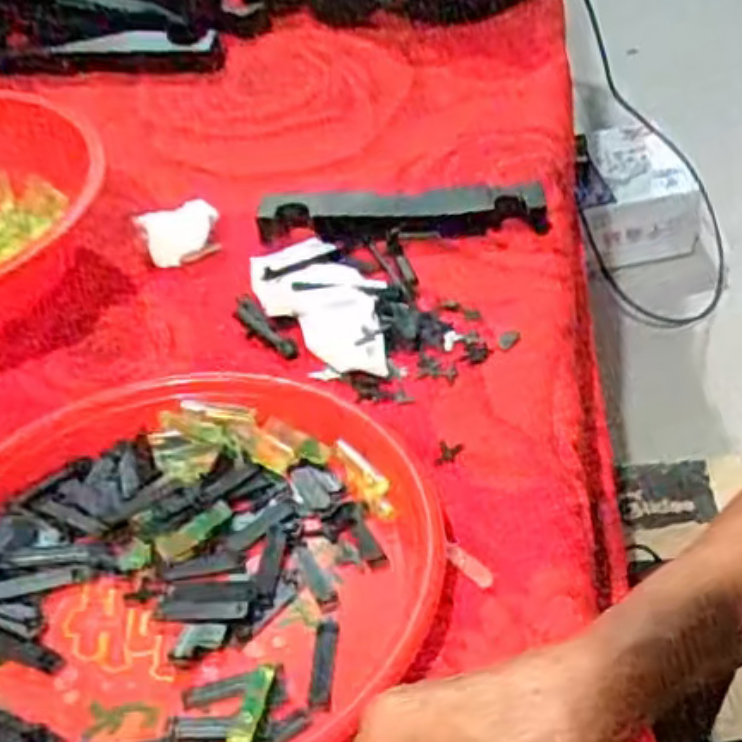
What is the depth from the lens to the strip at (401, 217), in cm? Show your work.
Opposite edges: (255, 221), (547, 208)
Physical size parallel to the image plane: about 19.6 cm
Apparent size = sqrt((547 - 255)^2 + (221 - 208)^2) = 292 px
Focal length: about 970 px
Depth = focal length * physical size / apparent size = 970 * 19.6 / 292 = 65.1 cm
